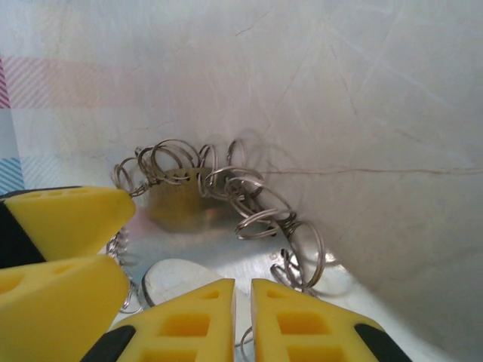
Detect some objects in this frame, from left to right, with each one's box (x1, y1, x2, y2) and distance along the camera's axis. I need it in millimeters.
metal key ring: [111, 158, 135, 193]; 207 mm
metal key ring: [135, 146, 159, 184]; 180 mm
white round object: [139, 259, 251, 344]; 188 mm
metal key ring: [150, 143, 187, 186]; 168 mm
metal key ring: [197, 144, 218, 197]; 137 mm
metal key ring: [203, 166, 264, 201]; 137 mm
metal key ring: [225, 176, 297, 227]; 126 mm
metal key ring: [226, 138, 247, 167]; 126 mm
metal key ring: [235, 209, 293, 240]; 116 mm
metal key ring: [286, 221, 325, 289]; 104 mm

